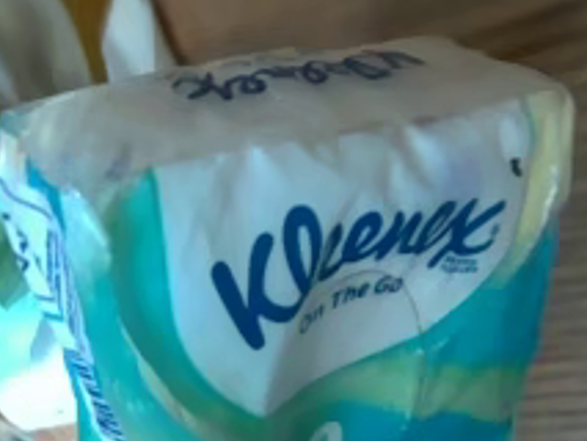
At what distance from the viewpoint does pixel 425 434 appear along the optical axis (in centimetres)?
9.7

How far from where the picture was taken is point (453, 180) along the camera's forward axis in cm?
8.4

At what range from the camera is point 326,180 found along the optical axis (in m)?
0.076

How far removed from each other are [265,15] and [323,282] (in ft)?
0.282

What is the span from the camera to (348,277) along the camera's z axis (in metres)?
0.083

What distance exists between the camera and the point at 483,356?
9.6 cm

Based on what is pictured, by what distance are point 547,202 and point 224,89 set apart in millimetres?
34

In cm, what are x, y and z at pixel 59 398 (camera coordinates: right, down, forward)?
(-4.5, 3.4, 16.7)

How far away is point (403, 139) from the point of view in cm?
8.1

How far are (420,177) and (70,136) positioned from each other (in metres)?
0.032

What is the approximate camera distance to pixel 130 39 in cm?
15.8

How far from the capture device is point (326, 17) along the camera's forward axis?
0.151 m

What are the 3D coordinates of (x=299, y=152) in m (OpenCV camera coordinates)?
(0.000, -0.006, 0.075)

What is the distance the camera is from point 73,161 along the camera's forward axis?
0.075 metres

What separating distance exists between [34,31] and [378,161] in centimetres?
9.6

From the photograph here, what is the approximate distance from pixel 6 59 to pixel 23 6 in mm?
11

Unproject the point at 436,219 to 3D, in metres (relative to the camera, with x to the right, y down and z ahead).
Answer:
(0.013, 0.000, 0.085)

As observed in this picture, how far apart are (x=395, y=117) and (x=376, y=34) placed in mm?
69
